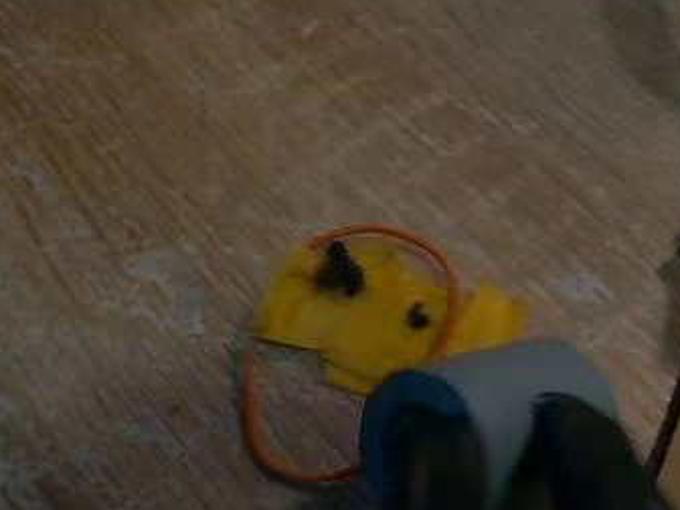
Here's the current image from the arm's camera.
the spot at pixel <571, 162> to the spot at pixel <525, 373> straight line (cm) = 8.2
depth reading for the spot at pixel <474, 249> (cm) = 16.3
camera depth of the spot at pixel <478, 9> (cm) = 20.9
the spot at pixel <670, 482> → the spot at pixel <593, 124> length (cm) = 8.8
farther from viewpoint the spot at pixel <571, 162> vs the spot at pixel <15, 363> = spot at pixel <571, 162>
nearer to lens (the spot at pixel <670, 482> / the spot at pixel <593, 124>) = spot at pixel <670, 482>
